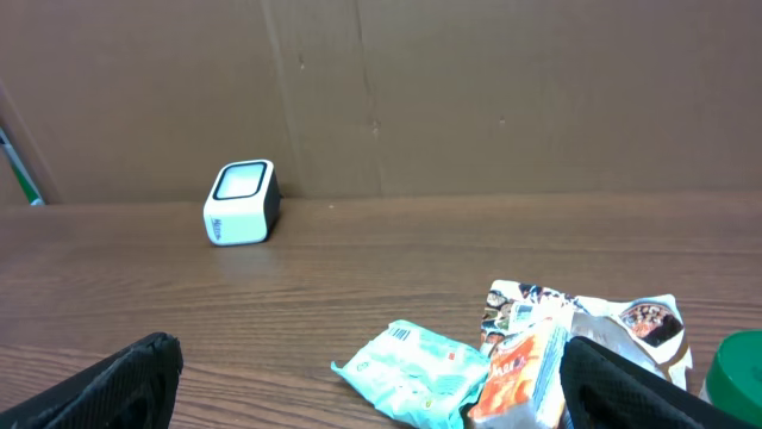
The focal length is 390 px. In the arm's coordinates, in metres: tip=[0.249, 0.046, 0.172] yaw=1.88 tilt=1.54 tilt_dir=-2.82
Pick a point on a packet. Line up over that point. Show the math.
Packet: pixel (417, 373)
Going straight down, the gripper lands: below the image
Error right in the image ~ 0.009 m
Error up in the image ~ 0.137 m
Image right, in the arm's axes = (cos(yaw), sin(yaw)) = (cos(1.88), sin(1.88)) = (-0.304, 0.953)
Image up, in the arm's axes = (-sin(yaw), cos(yaw)) = (-0.953, -0.304)
Move = error right * image right + error up * image up = 0.009 * (-0.304, 0.953) + 0.137 * (-0.953, -0.304) = (-0.133, -0.033) m
New position = tip + move = (0.249, 0.046) + (-0.133, -0.033) = (0.116, 0.013) m
Distance to move = sqrt((-0.133)**2 + (-0.033)**2) = 0.137 m
Lined up before moving (within 0.02 m)? 0.137 >= 0.02, so no
